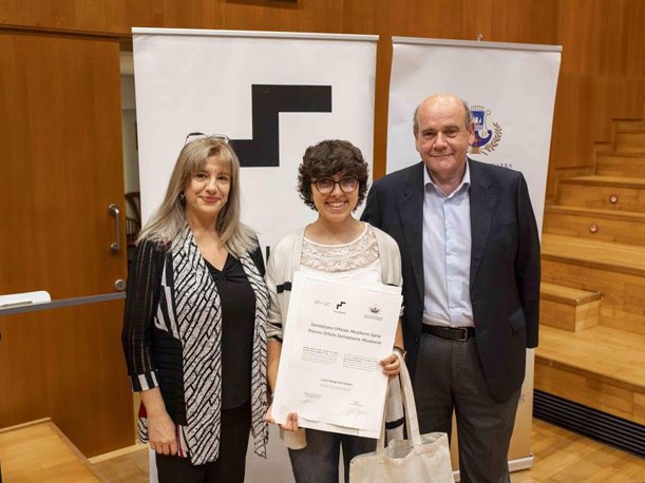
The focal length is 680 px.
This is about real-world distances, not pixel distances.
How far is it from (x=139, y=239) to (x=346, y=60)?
48.3 inches

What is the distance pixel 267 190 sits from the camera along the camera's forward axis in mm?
2453

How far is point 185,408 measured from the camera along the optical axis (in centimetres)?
162

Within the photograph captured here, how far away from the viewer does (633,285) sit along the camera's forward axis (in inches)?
151

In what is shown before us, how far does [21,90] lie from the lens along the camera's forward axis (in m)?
2.69

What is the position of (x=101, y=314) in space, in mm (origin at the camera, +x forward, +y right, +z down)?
(3048, -994, 331)

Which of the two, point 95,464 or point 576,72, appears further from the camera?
point 576,72

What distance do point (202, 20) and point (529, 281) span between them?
6.13 ft

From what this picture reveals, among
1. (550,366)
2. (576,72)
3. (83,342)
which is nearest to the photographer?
(83,342)

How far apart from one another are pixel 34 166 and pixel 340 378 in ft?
5.85

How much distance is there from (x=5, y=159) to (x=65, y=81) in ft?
1.32

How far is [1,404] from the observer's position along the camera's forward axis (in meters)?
2.85

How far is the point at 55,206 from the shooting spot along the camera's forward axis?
2841 mm

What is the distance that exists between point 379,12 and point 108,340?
85.2 inches

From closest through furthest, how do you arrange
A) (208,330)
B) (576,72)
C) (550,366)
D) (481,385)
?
(208,330), (481,385), (550,366), (576,72)

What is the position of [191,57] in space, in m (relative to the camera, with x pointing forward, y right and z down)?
(2.28, -0.44, -0.62)

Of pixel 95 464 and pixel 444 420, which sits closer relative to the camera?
pixel 444 420

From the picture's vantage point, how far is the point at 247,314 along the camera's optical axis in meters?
1.63

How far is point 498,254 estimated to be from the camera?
1.92 m

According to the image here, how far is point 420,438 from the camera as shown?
67.4 inches

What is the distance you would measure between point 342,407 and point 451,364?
0.46m

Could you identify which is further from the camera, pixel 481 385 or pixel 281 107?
pixel 281 107

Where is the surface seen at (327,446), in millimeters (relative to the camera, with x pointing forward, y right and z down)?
(1733, 13, 524)
